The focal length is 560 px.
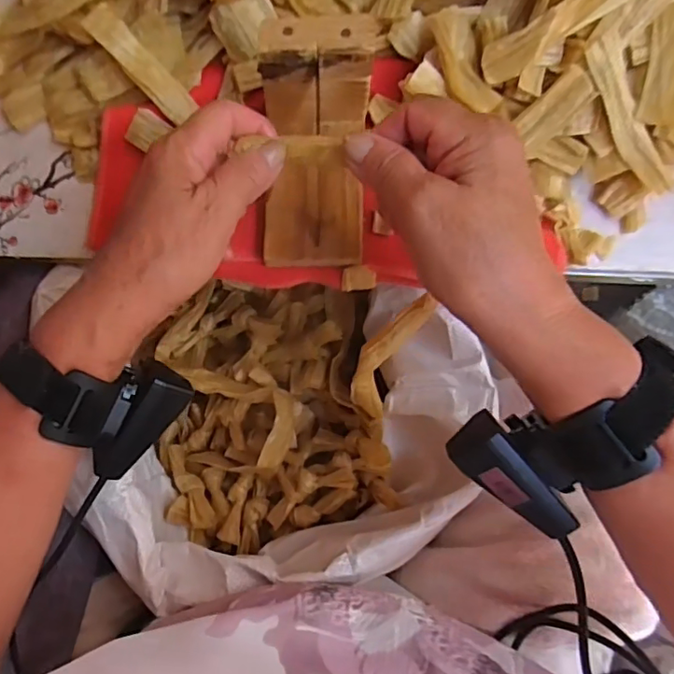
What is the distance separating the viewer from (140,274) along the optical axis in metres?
0.254

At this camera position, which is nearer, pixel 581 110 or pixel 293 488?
pixel 581 110

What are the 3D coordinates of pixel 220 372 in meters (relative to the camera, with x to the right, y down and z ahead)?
(-0.097, 0.031, 0.449)

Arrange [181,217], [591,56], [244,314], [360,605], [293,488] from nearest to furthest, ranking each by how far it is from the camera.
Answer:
[181,217]
[360,605]
[591,56]
[293,488]
[244,314]

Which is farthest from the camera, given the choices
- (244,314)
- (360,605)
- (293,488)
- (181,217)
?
(244,314)

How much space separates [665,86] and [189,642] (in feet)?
1.281

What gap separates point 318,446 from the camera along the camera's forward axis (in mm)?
435

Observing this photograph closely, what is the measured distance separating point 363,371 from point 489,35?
208mm

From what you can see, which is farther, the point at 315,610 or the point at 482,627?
the point at 482,627

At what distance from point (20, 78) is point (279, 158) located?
22.8cm

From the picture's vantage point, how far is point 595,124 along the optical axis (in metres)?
0.362

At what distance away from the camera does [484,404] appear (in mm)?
385

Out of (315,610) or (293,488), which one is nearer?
(315,610)

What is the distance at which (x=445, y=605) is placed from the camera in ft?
1.223

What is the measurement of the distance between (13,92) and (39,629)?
37.2 cm

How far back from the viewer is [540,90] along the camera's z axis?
0.357 m

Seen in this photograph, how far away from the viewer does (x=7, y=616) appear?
24.7 centimetres

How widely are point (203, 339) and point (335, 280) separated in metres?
0.180

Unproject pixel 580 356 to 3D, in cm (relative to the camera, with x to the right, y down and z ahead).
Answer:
(9.8, 1.0, 24.3)

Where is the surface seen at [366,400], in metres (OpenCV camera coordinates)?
(0.017, 0.044, 0.366)

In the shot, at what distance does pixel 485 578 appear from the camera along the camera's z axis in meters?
0.365

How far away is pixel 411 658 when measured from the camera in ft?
0.827

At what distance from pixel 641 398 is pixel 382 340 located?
13.2 centimetres
